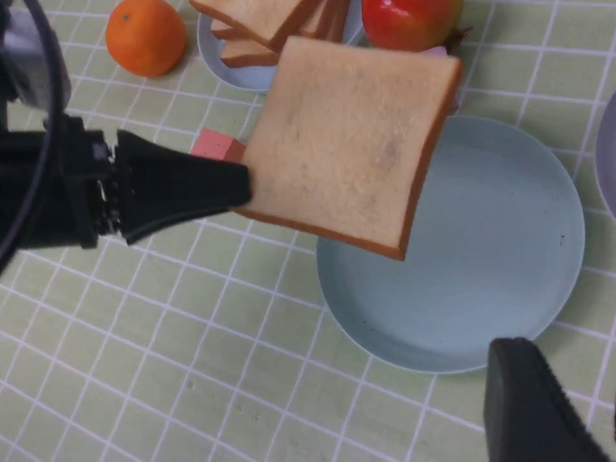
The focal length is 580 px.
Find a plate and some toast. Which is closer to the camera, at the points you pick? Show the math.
Plate: pixel (480, 284), depth: about 40.0 cm
Toast: pixel (346, 133), depth: about 33.7 cm
Compare the depths: 33.7 < 40.0
Closer to the camera: toast
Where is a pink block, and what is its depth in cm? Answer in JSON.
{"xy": [217, 146], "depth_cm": 49.7}
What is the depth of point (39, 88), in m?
0.346
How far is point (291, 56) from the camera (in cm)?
37.1
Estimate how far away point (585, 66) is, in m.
0.423
